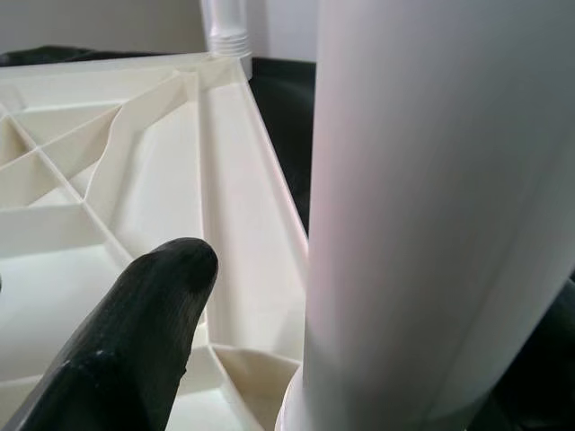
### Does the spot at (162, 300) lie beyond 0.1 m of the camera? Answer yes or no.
No.

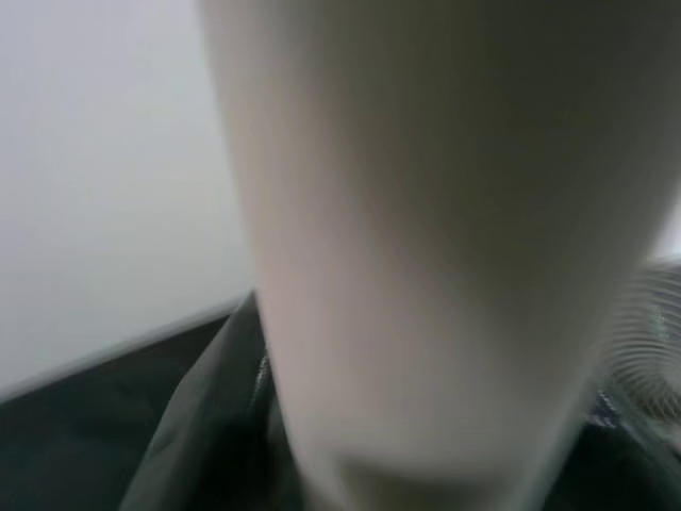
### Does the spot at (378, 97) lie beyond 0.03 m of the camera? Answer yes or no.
Yes.

